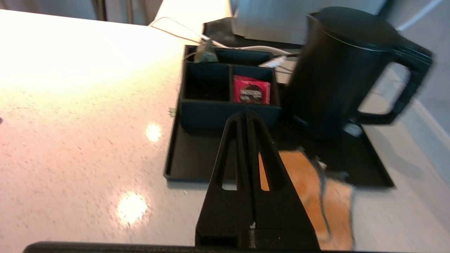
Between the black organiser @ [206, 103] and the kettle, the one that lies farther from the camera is the black organiser.
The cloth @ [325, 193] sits 32.4 centimeters from the camera.
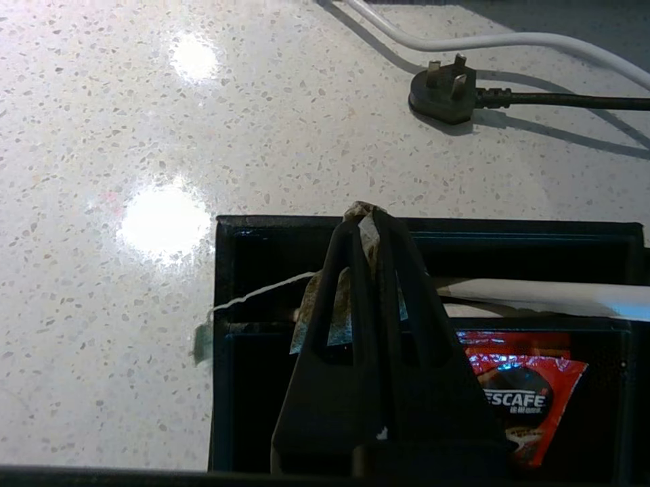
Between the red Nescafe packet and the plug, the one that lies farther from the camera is the plug.
